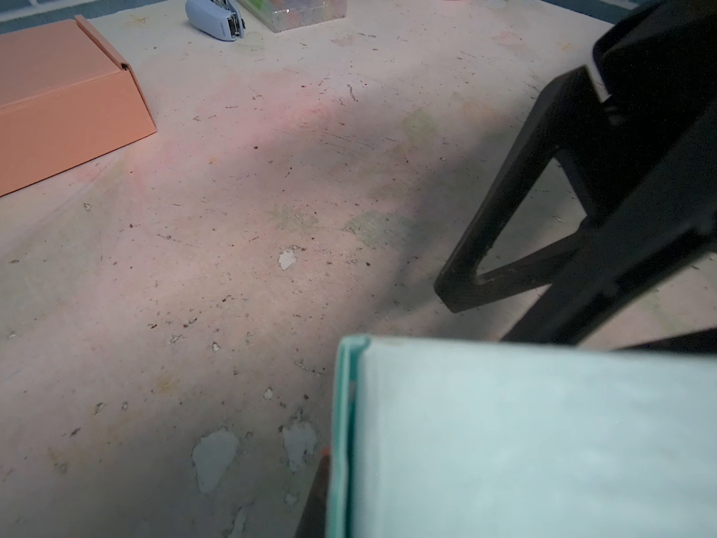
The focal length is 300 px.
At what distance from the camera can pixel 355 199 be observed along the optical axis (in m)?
0.213

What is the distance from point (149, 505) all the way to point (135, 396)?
44 mm

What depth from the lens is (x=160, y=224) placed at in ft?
0.615

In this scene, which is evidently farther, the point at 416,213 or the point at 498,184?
the point at 416,213

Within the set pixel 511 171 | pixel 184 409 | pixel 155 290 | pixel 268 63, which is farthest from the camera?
pixel 268 63

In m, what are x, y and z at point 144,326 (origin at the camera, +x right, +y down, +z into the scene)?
(-0.110, 0.028, 0.148)

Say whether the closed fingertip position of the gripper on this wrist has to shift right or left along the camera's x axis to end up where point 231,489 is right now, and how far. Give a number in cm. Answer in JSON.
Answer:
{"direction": "left", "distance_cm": 4.5}

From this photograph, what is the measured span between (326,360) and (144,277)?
113 millimetres

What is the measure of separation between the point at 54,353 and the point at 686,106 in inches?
9.84

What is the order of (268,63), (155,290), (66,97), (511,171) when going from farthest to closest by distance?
(268,63) > (66,97) > (155,290) > (511,171)

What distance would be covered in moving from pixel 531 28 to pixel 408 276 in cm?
40.7

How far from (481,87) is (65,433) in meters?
0.390

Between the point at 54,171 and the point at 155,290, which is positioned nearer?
the point at 155,290

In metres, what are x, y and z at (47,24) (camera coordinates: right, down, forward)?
(-0.240, -0.176, 0.236)

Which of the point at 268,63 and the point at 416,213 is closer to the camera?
the point at 416,213

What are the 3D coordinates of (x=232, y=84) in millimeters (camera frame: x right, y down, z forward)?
(-118, -158, 288)

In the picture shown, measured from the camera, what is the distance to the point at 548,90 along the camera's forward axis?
11.3cm

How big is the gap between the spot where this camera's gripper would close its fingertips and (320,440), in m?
0.040

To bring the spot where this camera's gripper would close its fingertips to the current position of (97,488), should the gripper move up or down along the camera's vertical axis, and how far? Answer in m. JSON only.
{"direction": "down", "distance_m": 0.023}

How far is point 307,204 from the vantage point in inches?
8.14

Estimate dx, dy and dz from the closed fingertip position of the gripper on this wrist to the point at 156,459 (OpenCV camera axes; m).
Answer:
(-0.079, 0.016, 0.027)

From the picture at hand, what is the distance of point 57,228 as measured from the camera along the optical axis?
18.0 cm

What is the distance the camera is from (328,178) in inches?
8.80

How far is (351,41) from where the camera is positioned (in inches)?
14.08

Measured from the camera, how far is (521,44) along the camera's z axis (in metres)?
0.382

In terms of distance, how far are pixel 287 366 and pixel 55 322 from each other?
123 millimetres

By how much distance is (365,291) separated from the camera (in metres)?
0.171
